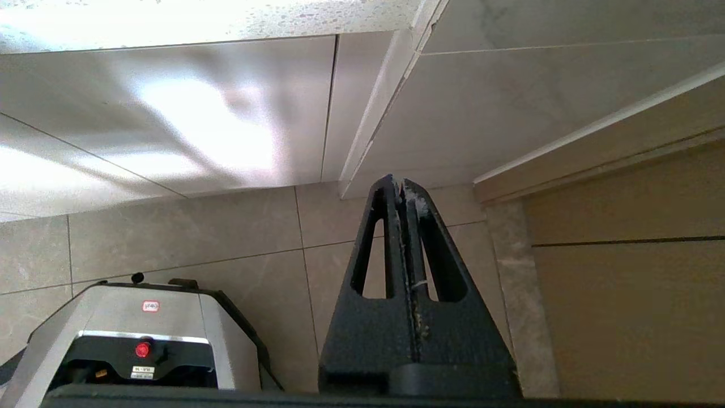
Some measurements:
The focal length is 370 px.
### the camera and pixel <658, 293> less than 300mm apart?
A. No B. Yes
A. No

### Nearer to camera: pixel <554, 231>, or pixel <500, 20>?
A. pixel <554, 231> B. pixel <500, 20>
B. pixel <500, 20>

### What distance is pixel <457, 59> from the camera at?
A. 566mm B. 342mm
B. 342mm

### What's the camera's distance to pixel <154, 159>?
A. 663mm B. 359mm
A. 663mm

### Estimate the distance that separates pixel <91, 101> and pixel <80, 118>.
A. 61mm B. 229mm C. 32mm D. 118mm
A. 61mm

